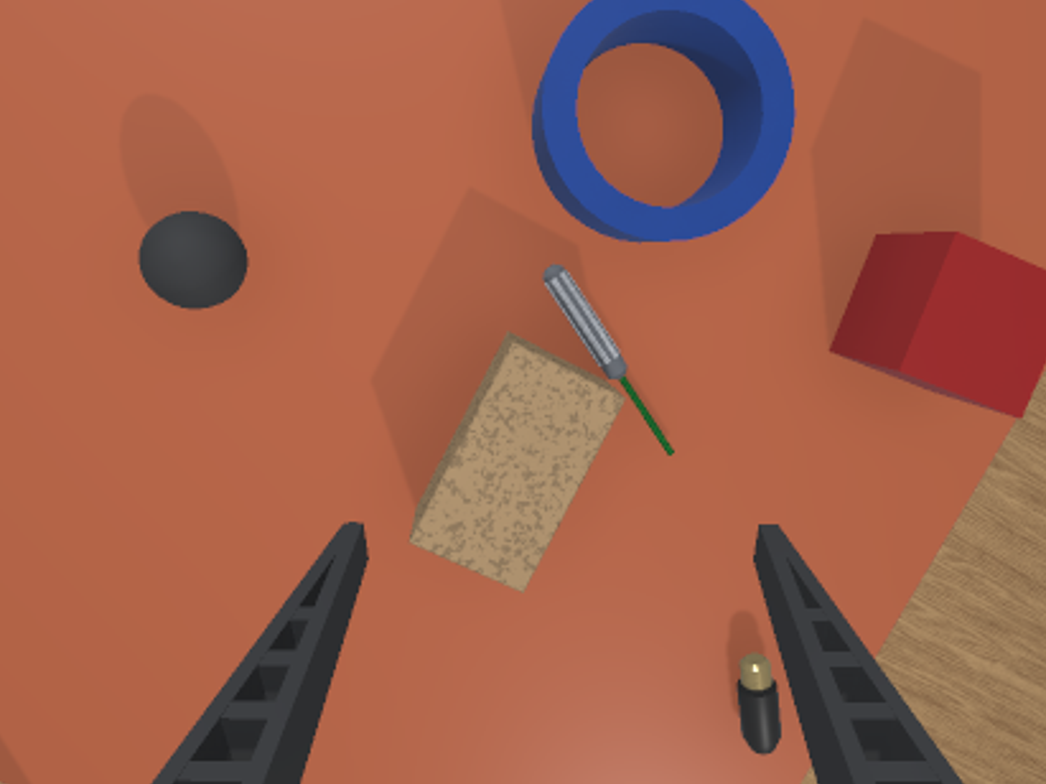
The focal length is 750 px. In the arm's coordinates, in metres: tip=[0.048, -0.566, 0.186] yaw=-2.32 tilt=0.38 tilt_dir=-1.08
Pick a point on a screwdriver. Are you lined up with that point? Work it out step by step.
Screwdriver: at (596, 337)
Going straight down, the gripper lands at: (515, 395)
Error right in the image ≈ 0.039 m
Error up in the image ≈ 0.020 m
Image right, in the arm's axes = (cos(yaw), sin(yaw)) = (cos(-2.32), sin(-2.32)) = (-0.681, -0.732)
Image up, in the arm's axes = (-sin(yaw), cos(yaw)) = (0.732, -0.681)
Move = error right × image right + error up × image up = 0.039 × (-0.681, -0.732) + 0.020 × (0.732, -0.681) = (-0.012, -0.042) m
Goal = tip + move = (0.048, -0.566) + (-0.012, -0.042) = (0.036, -0.608) m
Length of the move = √((-0.012)² + (-0.042)²) = 0.044 m
Lined up (within 0.02 m)? 0.044 ≥ 0.02, so no
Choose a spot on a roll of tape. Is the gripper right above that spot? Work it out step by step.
Roll of tape: at (726, 67)
Going straight down, the gripper lands at: (515, 395)
Error right in the image ≈ 0.092 m
Error up in the image ≈ 0.137 m
Image right, in the arm's axes = (cos(yaw), sin(yaw)) = (cos(-2.32), sin(-2.32)) = (-0.681, -0.732)
Image up, in the arm's axes = (-sin(yaw), cos(yaw)) = (0.732, -0.681)
Move = error right × image right + error up × image up = 0.092 × (-0.681, -0.732) + 0.137 × (0.732, -0.681) = (0.038, -0.161) m
Goal = tip + move = (0.048, -0.566) + (0.038, -0.161) = (0.086, -0.727) m
Length of the move = √(0.038² + (-0.161)²) = 0.165 m
Lined up (within 0.02 m)? 0.165 ≥ 0.02, so no
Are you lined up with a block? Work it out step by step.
Block: at (955, 319)
Going straight down, the gripper lands at: (515, 395)
Error right in the image ≈ 0.181 m
Error up in the image ≈ 0.032 m
Image right, in the arm's axes = (cos(yaw), sin(yaw)) = (cos(-2.32), sin(-2.32)) = (-0.681, -0.732)
Image up, in the arm's axes = (-sin(yaw), cos(yaw)) = (0.732, -0.681)
Move = error right × image right + error up × image up = 0.181 × (-0.681, -0.732) + 0.032 × (0.732, -0.681) = (-0.100, -0.154) m
Goal = tip + move = (0.048, -0.566) + (-0.100, -0.154) = (-0.052, -0.720) m
Length of the move = √((-0.100)² + (-0.154)²) = 0.184 m
Lined up (within 0.02 m)? 0.184 ≥ 0.02, so no
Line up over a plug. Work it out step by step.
Plug: at (759, 703)
Going straight down, the gripper lands at: (515, 395)
Error right in the image ≈ 0.120 m
Error up in the image ≈ -0.160 m
Image right, in the arm's axes = (cos(yaw), sin(yaw)) = (cos(-2.32), sin(-2.32)) = (-0.681, -0.732)
Image up, in the arm's axes = (-sin(yaw), cos(yaw)) = (0.732, -0.681)
Move = error right × image right + error up × image up = 0.120 × (-0.681, -0.732) + (-0.160) × (0.732, -0.681) = (-0.199, 0.021) m
Goal = tip + move = (0.048, -0.566) + (-0.199, 0.021) = (-0.151, -0.545) m
Length of the move = √((-0.199)² + 0.021²) = 0.200 m
Lined up before moving (within 0.02 m)? 0.200 ≥ 0.02, so no
